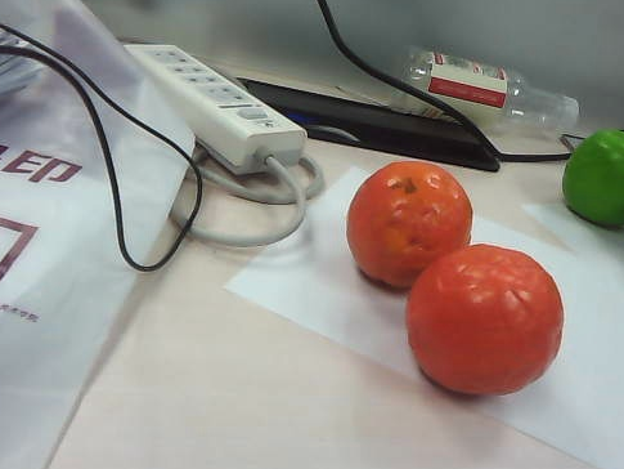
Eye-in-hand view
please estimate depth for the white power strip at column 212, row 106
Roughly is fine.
44 cm or so.
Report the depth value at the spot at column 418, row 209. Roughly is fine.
The depth is 33 cm.
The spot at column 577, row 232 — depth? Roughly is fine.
I'd estimate 49 cm.
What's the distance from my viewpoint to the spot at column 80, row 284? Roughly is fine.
Roughly 29 cm.
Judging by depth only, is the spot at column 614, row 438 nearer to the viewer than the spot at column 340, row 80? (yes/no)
yes
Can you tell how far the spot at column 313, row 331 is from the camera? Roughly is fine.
Approximately 32 cm.
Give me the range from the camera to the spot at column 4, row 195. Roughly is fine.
The camera is 31 cm from the spot at column 4, row 195.
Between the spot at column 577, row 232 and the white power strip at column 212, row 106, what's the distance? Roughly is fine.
approx 31 cm
